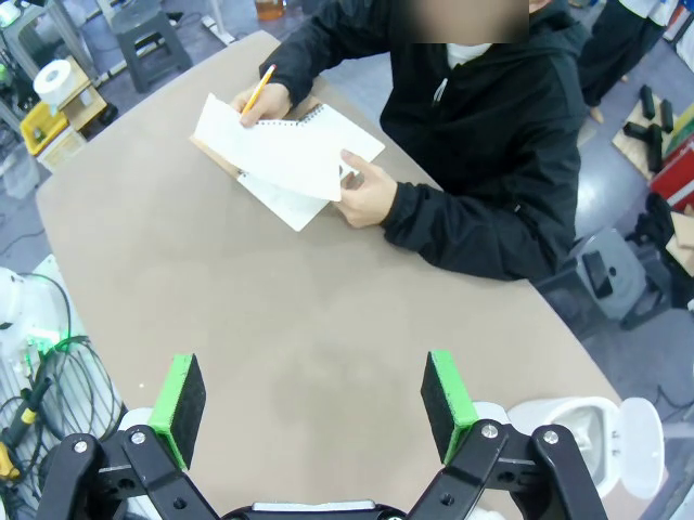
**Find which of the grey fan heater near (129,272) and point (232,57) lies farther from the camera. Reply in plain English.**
This image doesn't seem to have a grey fan heater in it.

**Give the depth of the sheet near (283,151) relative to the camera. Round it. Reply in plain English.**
It's about 0.54 metres away.

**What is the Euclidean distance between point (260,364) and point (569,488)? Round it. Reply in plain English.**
About 0.50 metres apart.

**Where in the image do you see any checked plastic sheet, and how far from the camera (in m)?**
I can't spot any checked plastic sheet.

